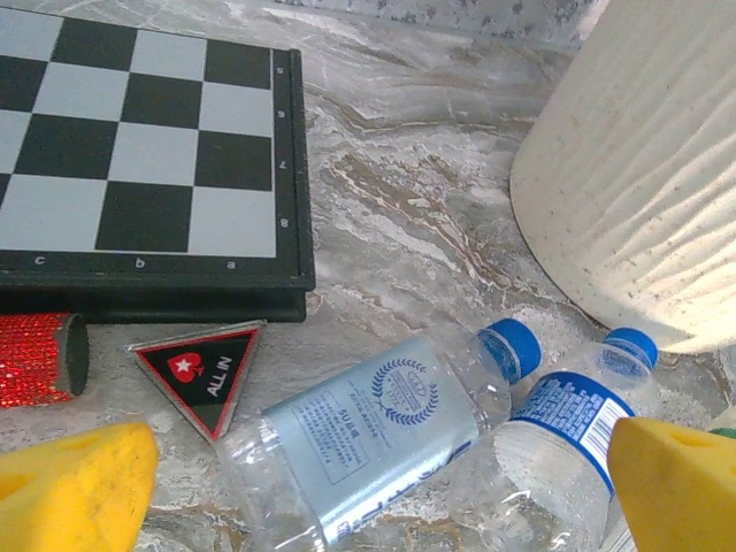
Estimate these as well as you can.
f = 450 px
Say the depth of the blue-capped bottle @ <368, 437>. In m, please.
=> 0.175 m or so.
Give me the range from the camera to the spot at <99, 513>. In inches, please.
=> It's roughly 3.0 in from the lens.
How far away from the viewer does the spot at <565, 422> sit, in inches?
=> It's roughly 8.0 in from the lens.
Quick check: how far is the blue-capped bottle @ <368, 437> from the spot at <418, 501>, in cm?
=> 7.2 cm or so.
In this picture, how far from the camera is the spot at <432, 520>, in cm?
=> 22.1 cm, roughly.
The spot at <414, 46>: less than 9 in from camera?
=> no
